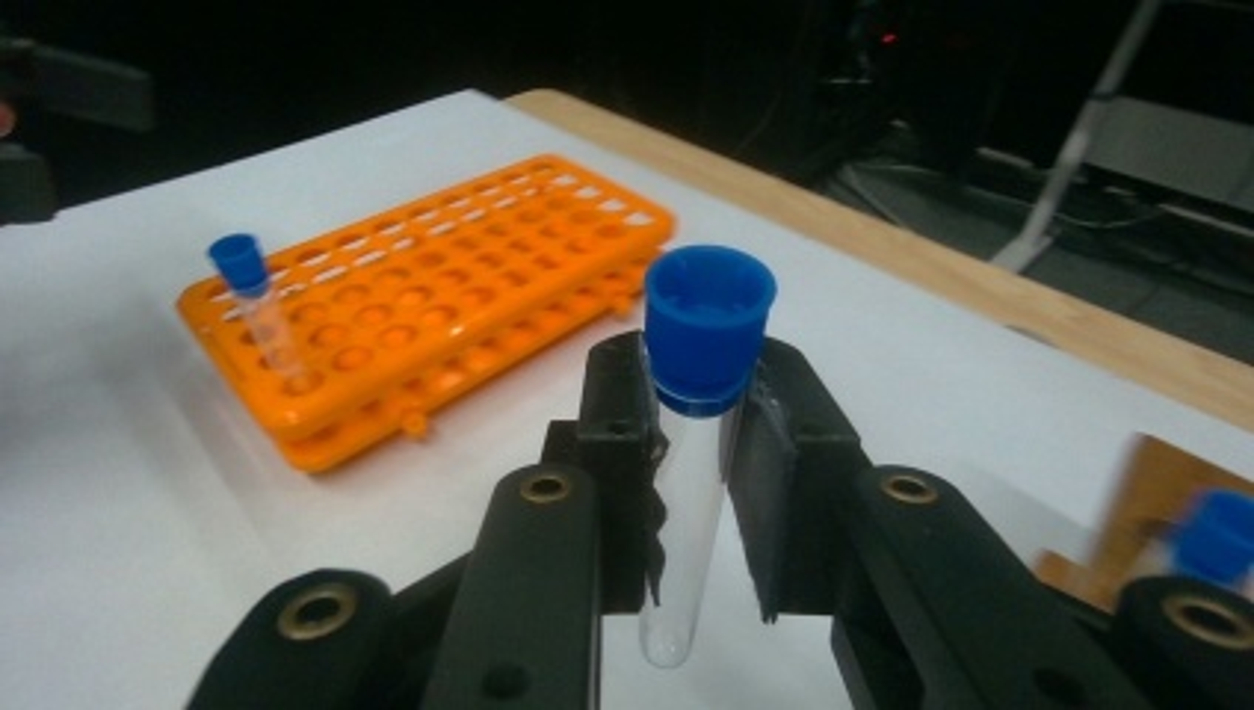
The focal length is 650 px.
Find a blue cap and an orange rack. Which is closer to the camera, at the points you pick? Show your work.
Blue cap: pixel (708, 282), depth ≈ 7.8 cm
Orange rack: pixel (442, 288), depth ≈ 32.1 cm
Compare the depths: 7.8 < 32.1
Closer: blue cap
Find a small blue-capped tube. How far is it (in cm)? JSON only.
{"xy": [238, 258], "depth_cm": 22.0}
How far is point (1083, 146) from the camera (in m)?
1.385
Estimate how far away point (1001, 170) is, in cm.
191.8
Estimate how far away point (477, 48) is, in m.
1.361
